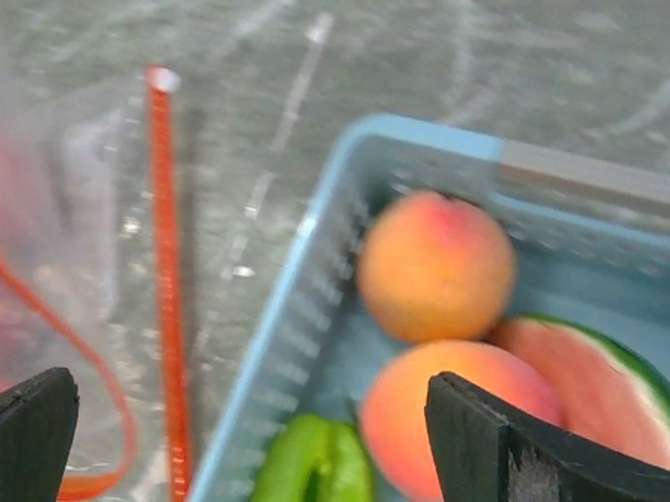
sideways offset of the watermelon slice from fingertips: 5.4 inches to the right.
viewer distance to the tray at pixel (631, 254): 10.2 inches.
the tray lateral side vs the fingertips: Right.
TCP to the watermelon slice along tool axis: 1.4 inches.
